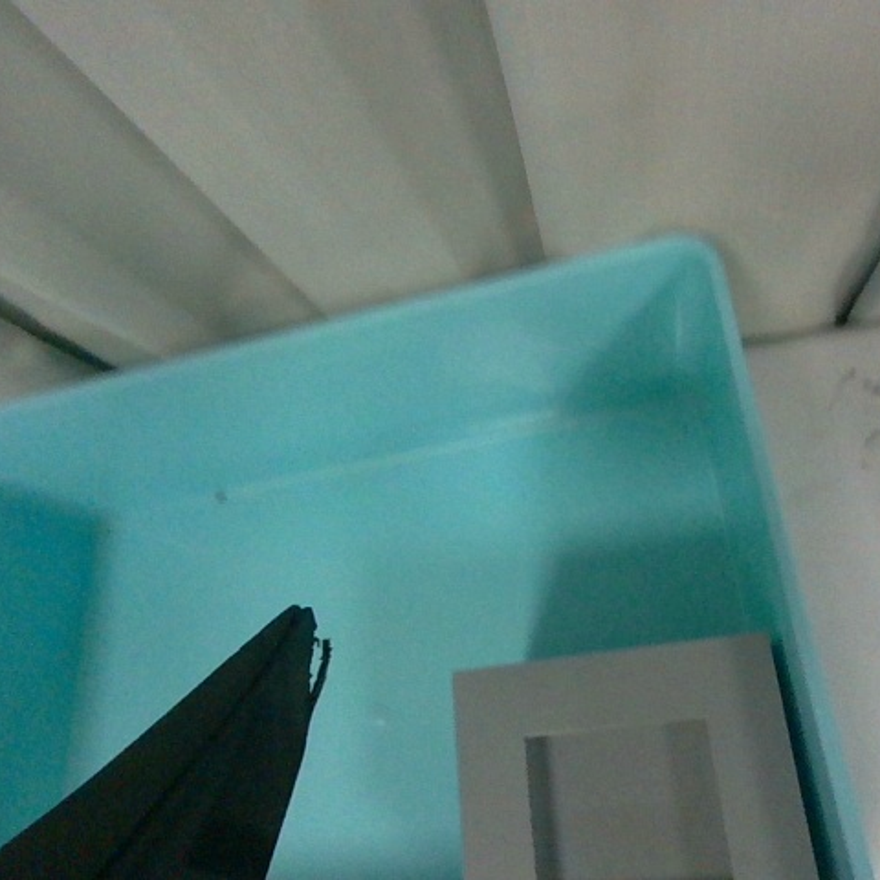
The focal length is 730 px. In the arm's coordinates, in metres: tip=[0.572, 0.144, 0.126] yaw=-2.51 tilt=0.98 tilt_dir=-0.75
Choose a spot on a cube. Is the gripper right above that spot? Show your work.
Cube: pixel (622, 769)
Where the gripper would land: (656, 696)
Offset right in the picture ≈ -0.012 m
Offset up in the picture ≈ -0.018 m
Picture right, in the arm's axes = (cos(yaw), sin(yaw)) = (cos(-2.51), sin(-2.51)) = (-0.807, -0.590)
Picture up, in the arm's axes = (-sin(yaw), cos(yaw)) = (0.590, -0.807)
Move = offset right × picture right + offset up × picture up = -0.012 × (-0.807, -0.590) + (-0.018) × (0.590, -0.807) = (-0.001, 0.022) m
Target = tip + move = (0.572, 0.144) + (-0.001, 0.022) = (0.571, 0.166) m
Distance to move = √((-0.001)² + 0.022²) = 0.022 m
Lined up (within 0.02 m)? 0.022 ≥ 0.02, so no
